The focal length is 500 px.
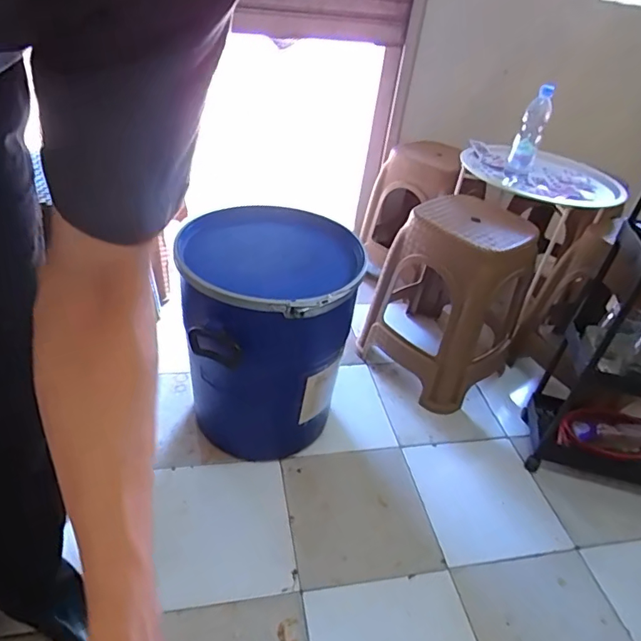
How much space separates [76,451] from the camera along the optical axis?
309 millimetres

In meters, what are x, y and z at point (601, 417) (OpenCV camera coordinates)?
(0.661, 0.229, 1.169)

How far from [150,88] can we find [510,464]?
1169 millimetres

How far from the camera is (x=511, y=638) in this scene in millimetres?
877

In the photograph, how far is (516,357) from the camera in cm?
141.3

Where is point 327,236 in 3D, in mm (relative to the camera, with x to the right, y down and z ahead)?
(15, -175, 1033)

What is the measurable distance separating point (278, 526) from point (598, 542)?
649 millimetres

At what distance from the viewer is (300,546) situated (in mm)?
965

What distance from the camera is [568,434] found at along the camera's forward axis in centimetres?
118.8

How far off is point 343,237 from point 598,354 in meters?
0.57

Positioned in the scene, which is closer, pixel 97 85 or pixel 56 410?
pixel 97 85

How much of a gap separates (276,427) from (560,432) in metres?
0.69

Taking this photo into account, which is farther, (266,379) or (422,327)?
(422,327)

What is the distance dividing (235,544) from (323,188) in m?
1.30

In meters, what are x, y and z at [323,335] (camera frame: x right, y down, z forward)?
(0.007, 0.031, 0.993)

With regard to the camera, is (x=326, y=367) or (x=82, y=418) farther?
(x=326, y=367)

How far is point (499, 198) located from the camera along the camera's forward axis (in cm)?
154.7

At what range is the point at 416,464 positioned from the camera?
1.15m

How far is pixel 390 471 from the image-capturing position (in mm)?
1132

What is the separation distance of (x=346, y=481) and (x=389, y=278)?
0.50 metres

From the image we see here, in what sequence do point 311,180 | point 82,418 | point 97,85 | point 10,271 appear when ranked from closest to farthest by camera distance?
point 97,85
point 82,418
point 10,271
point 311,180

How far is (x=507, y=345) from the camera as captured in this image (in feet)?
4.52

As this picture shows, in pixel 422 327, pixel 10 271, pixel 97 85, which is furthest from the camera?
pixel 422 327
